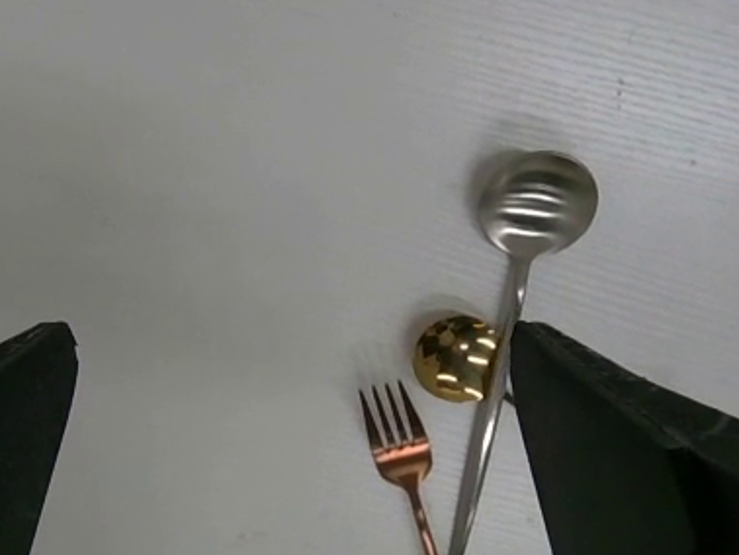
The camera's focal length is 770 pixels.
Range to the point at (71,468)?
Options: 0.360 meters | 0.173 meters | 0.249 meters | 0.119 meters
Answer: 0.360 meters
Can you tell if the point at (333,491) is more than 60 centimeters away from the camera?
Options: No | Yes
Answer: No
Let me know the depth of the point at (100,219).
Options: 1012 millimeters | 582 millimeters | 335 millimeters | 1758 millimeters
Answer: 335 millimeters
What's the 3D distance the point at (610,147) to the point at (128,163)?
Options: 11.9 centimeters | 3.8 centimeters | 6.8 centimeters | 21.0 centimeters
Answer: 21.0 centimeters
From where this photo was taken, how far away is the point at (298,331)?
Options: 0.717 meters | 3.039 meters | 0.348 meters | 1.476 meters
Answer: 0.348 meters
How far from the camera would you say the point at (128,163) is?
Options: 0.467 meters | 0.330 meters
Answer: 0.330 meters
